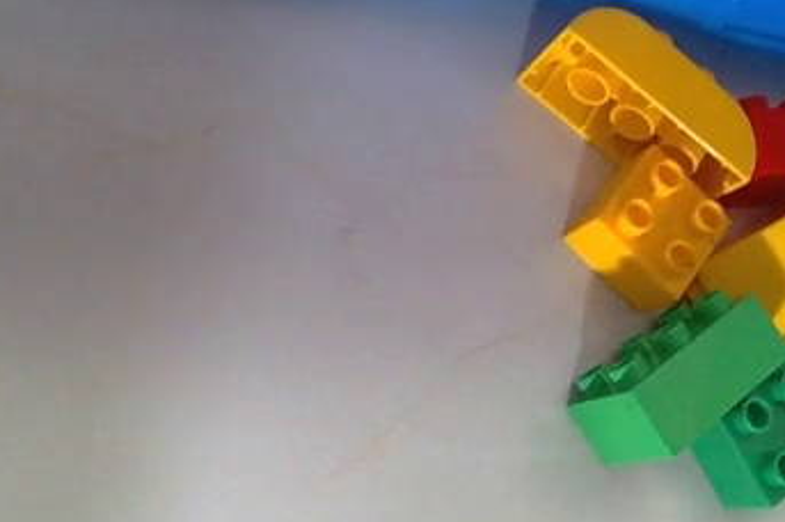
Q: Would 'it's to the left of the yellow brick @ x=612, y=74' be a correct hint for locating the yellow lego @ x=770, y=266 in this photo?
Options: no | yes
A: no
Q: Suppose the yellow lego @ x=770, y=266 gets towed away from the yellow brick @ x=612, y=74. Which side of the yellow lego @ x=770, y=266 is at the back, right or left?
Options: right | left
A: left
